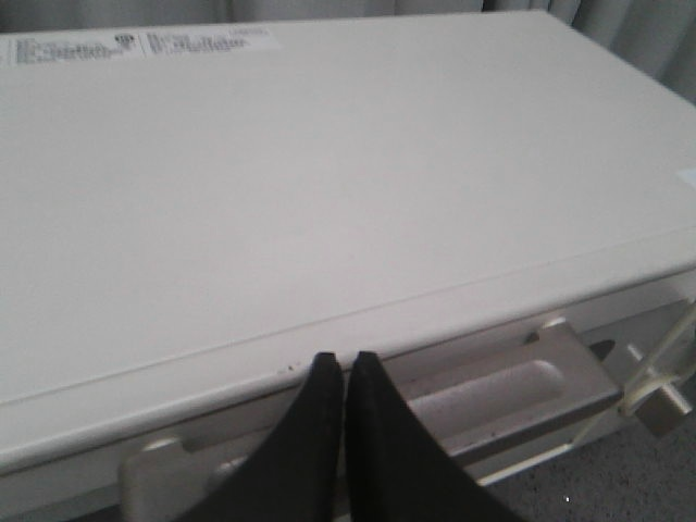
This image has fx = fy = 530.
(1) how far away is the door handle near (489, 396) from the camera in this shot
A) 139 mm
B) 66 mm
C) 96 mm
D) 202 mm
Solution: A) 139 mm
(2) In this image, which is closer: the surface at (554, 119) or the surface at (297, 271)?
A) the surface at (554, 119)
B) the surface at (297, 271)
Solution: B) the surface at (297, 271)
(3) What's the as-the-crow-flies distance from the surface at (392, 340) to the door handle near (489, 396)?
A) 29 mm
B) 17 mm
Solution: A) 29 mm
(4) Camera distance of the surface at (392, 340)?
A) 200 mm
B) 141 mm
Solution: B) 141 mm
(5) Between the surface at (645, 470) and the surface at (4, 193), what's the distance?
A) 75 mm
B) 126 mm
C) 211 mm
D) 355 mm
Solution: D) 355 mm
